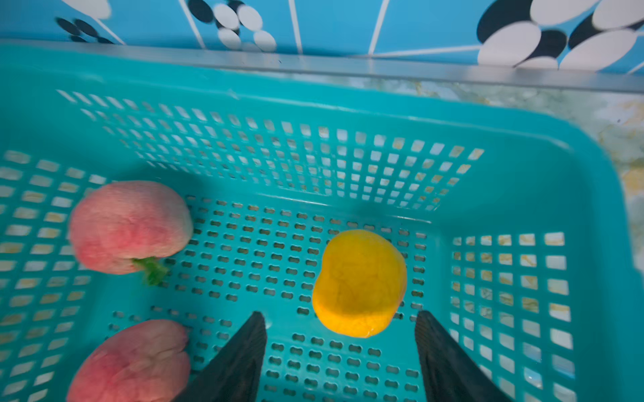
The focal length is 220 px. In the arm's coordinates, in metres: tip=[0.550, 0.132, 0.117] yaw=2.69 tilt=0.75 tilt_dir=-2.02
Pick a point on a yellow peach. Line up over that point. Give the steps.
Yellow peach: at (358, 283)
Where the gripper would land: (335, 308)
Gap right in the picture ≈ 0.014 m
Gap up in the picture ≈ 0.014 m
Picture right, in the arm's axes = (cos(yaw), sin(yaw)) = (cos(2.69), sin(2.69)) = (-0.900, 0.436)
Picture up, in the arm's axes = (-sin(yaw), cos(yaw)) = (-0.436, -0.900)
Move = gap right × picture right + gap up × picture up = 0.014 × (-0.900, 0.436) + 0.014 × (-0.436, -0.900) = (-0.019, -0.006) m
New position = tip + move = (0.550, 0.132) + (-0.019, -0.006) = (0.531, 0.126) m
Length of the move = √((-0.019)² + (-0.006)²) = 0.01992 m
Lined up before moving (within 0.02 m)? 0.01992 < 0.02, so yes
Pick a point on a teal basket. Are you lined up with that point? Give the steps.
Teal basket: at (313, 104)
Where the gripper would land: (335, 308)
Gap right in the picture ≈ -0.012 m
Gap up in the picture ≈ 0.095 m
Picture right, in the arm's axes = (cos(yaw), sin(yaw)) = (cos(2.69), sin(2.69)) = (-0.900, 0.436)
Picture up, in the arm's axes = (-sin(yaw), cos(yaw)) = (-0.436, -0.900)
Move = gap right × picture right + gap up × picture up = -0.012 × (-0.900, 0.436) + 0.095 × (-0.436, -0.900) = (-0.031, -0.091) m
New position = tip + move = (0.550, 0.132) + (-0.031, -0.091) = (0.519, 0.041) m
Length of the move = √((-0.031)² + (-0.091)²) = 0.096 m
Lined up (within 0.02 m)? 0.096 ≥ 0.02, so no
